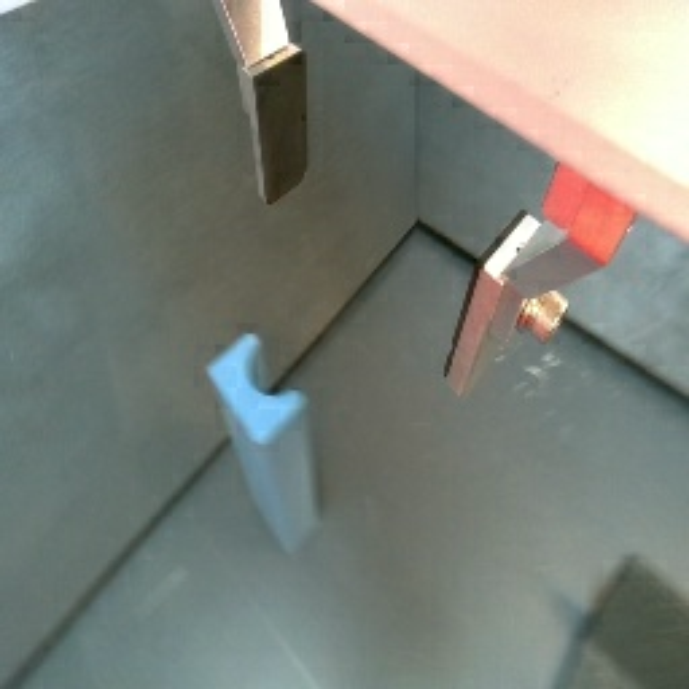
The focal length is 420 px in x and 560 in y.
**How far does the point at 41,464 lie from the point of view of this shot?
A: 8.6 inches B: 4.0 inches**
A

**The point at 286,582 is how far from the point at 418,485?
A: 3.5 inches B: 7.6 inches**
A

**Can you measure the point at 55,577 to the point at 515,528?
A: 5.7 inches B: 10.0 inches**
B

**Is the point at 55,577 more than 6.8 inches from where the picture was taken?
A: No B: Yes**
B

